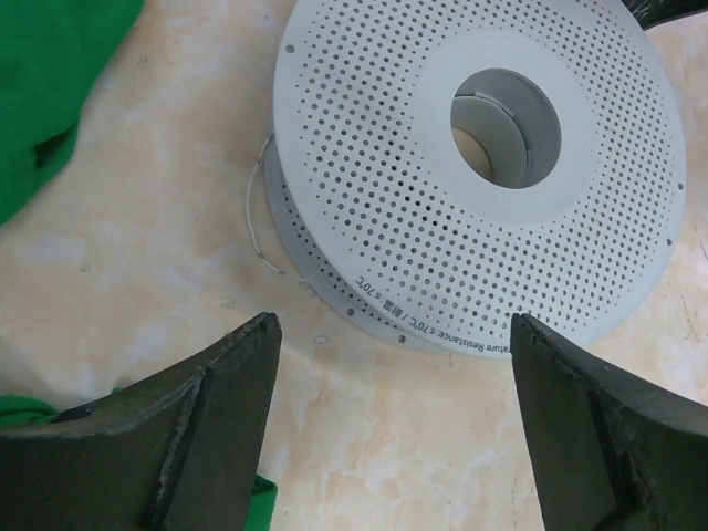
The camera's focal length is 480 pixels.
**Question:** Where is the green cloth at (x=13, y=54) left-right relative to the gripper fingers, and how far? A rough figure will do.
**Answer:** Left: 15 centimetres

**Question:** How far does the arm still need to advance before the fingertips are even with the pale-grey perforated spool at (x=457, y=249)? A rough figure will do.
**Answer:** 5 centimetres

**Question:** Right or left: which way to slide the gripper toward the pale-grey perforated spool?
**Answer:** Right

**Question:** find the forward offset of the green cloth at (x=13, y=54) from the fingertips along the gripper's pointing direction
A rough figure will do.
**Answer:** 10 centimetres

